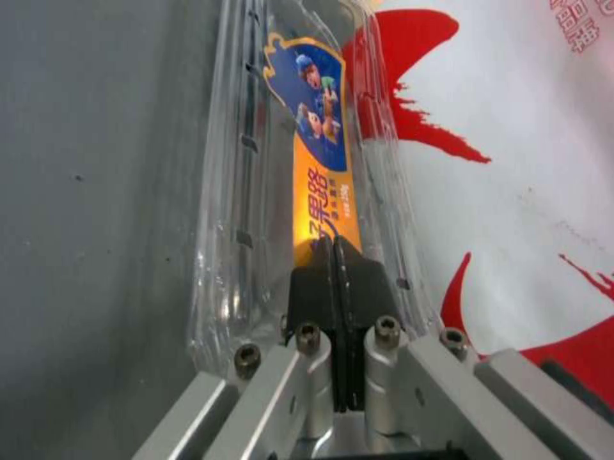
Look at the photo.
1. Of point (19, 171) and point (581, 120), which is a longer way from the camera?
point (581, 120)
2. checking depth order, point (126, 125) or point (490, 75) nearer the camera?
point (126, 125)
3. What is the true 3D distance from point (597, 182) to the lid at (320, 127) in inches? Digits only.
5.8
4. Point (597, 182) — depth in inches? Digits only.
6.4
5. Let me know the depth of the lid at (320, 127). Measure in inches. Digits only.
6.7
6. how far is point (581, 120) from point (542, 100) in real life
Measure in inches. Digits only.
0.8
